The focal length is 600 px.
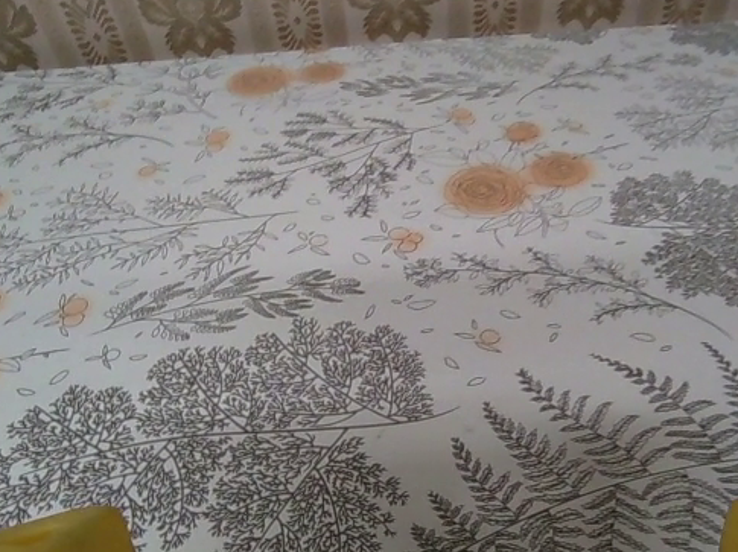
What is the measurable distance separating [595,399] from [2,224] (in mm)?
290

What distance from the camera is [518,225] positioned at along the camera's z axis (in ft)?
0.889

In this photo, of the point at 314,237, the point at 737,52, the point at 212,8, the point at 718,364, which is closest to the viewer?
the point at 718,364

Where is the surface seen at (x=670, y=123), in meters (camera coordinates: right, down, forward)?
(0.166, -0.084, 0.318)

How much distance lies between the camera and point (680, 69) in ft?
1.180

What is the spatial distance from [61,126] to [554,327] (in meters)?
0.312

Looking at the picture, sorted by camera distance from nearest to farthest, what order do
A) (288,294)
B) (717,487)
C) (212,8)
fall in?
1. (717,487)
2. (288,294)
3. (212,8)

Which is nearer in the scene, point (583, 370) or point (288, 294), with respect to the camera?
point (583, 370)

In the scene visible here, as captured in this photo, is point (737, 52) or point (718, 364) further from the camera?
point (737, 52)

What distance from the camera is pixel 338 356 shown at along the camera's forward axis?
0.751 feet

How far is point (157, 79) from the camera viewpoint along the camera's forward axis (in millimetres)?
406

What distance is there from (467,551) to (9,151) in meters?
0.335

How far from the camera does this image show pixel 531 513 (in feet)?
0.581

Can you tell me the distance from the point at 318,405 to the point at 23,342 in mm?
129

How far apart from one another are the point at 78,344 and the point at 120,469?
6.5 centimetres

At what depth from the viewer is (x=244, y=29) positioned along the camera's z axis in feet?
1.436

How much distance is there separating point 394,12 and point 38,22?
0.803 feet

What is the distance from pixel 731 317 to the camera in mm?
221

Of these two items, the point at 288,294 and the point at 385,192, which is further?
the point at 385,192

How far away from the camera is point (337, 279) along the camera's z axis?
0.847 feet

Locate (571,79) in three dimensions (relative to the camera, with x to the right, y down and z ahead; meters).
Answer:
(0.124, -0.120, 0.360)

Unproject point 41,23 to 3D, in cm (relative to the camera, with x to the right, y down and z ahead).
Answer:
(-22.4, -17.3, 43.4)

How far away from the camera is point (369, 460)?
196mm
